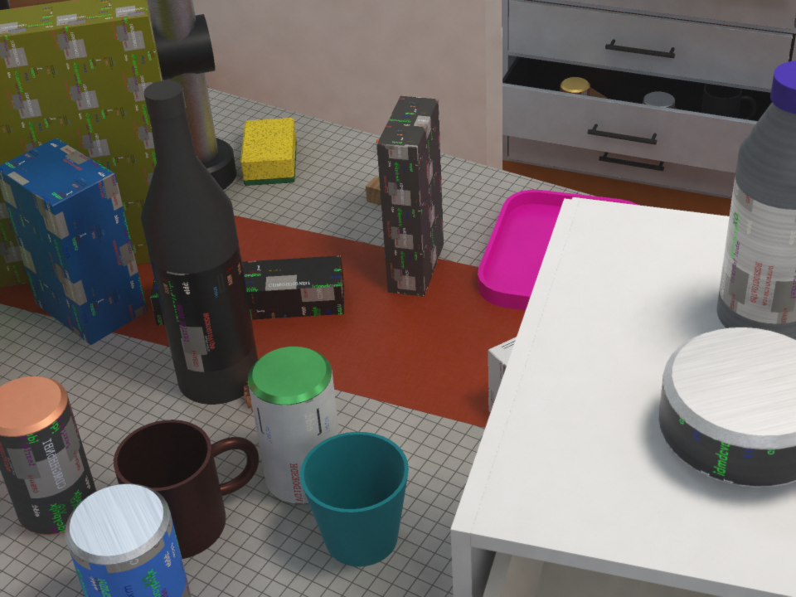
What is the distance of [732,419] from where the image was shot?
1.933 ft

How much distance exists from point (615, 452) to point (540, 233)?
69.1 cm

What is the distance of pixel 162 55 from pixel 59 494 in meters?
0.50

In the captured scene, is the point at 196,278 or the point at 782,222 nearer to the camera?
the point at 782,222

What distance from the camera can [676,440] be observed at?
0.61 metres

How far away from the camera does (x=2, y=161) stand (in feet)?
3.91

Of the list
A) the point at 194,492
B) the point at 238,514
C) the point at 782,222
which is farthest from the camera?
the point at 238,514

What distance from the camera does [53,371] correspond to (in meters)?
1.18

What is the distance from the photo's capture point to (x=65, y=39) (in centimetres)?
113.1

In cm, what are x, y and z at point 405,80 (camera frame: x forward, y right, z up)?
(243.7, 1.5, 42.4)

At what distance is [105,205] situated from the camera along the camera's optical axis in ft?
3.75

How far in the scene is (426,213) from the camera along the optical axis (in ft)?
3.92

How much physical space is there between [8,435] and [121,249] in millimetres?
280

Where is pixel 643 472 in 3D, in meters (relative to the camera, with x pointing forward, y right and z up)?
(0.613, 0.120, -0.085)

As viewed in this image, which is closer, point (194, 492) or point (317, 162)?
point (194, 492)

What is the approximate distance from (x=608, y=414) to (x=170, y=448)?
0.48 metres

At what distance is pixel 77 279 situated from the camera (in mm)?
1155

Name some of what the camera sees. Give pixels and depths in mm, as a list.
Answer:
- box [73, 239]: 1132 mm
- can [41, 453]: 961 mm
